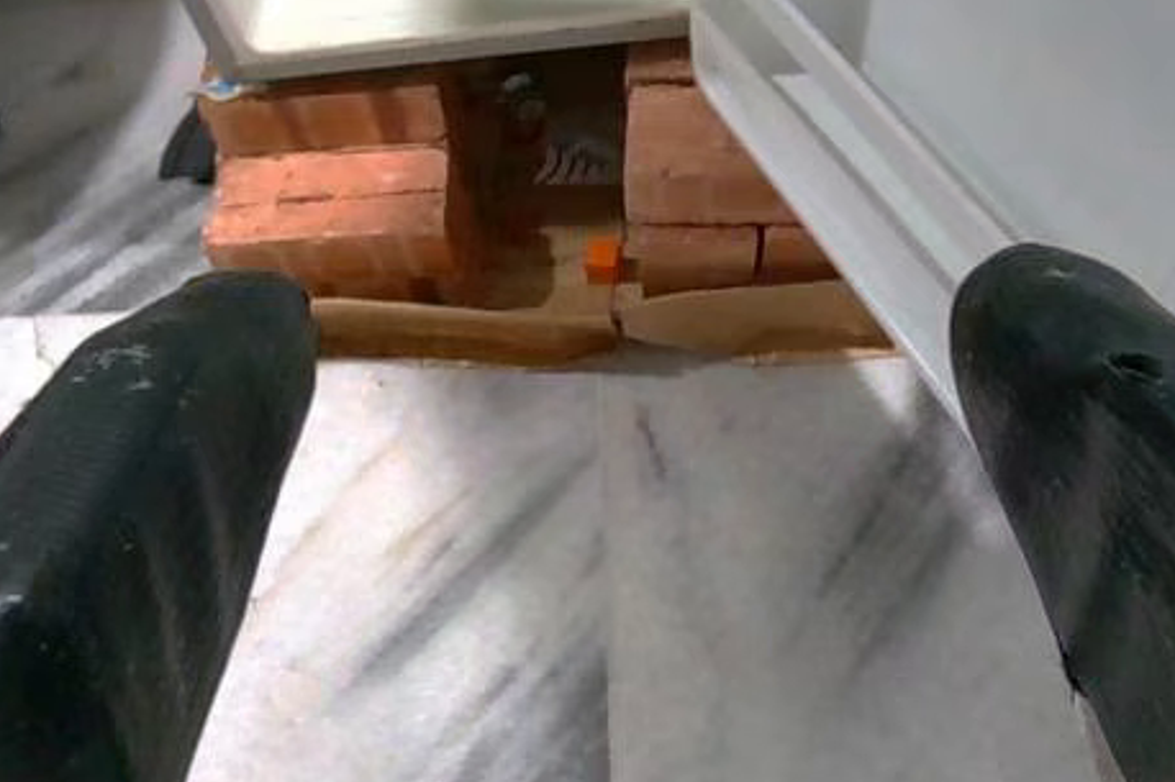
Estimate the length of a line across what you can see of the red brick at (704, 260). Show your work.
True size ≈ 9.4 cm
Endpoints: (634, 260), (755, 260)
Apparent size = 755 - 634 = 121 px
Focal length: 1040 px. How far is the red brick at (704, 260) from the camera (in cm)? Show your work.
Depth = focal length * true size / apparent size = 1040 * 9.4 / 121 = 80.8 cm
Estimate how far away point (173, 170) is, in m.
1.052
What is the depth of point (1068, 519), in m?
0.080
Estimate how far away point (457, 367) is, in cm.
88.2
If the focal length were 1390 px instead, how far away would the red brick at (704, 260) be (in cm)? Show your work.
Depth = focal length * true size / apparent size = 1390 * 9.4 / 121 = 108.0 cm
